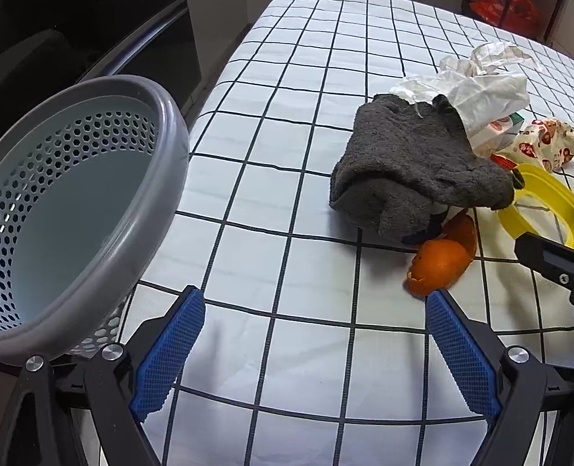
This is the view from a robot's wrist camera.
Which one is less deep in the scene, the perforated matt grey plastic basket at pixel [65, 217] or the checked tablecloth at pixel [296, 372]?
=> checked tablecloth
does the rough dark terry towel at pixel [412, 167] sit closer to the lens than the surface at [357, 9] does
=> Yes.
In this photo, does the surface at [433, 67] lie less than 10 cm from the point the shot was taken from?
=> No.
